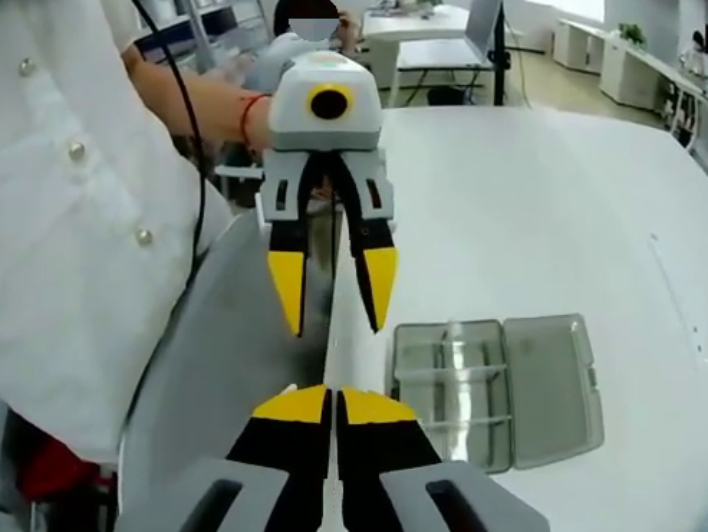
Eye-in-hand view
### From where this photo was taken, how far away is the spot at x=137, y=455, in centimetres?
Its depth is about 15.5 centimetres.

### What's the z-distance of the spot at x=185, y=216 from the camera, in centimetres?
Somewhere near 23.3 centimetres.

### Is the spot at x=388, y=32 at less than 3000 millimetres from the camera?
yes

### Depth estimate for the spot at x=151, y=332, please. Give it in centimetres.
Looks like 19.7 centimetres.

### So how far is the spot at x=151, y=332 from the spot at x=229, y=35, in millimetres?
About 2760 millimetres, straight-line.

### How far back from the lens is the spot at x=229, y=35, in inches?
Approximately 73.6 inches.

